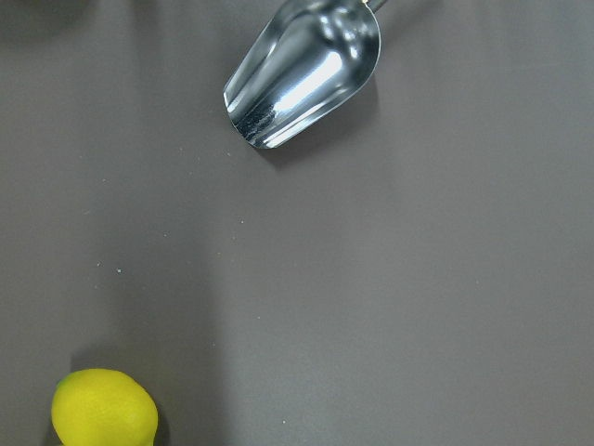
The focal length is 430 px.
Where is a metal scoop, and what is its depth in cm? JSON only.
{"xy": [314, 55], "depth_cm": 36.6}
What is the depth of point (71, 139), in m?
0.386
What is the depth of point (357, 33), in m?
0.359
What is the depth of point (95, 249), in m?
0.381
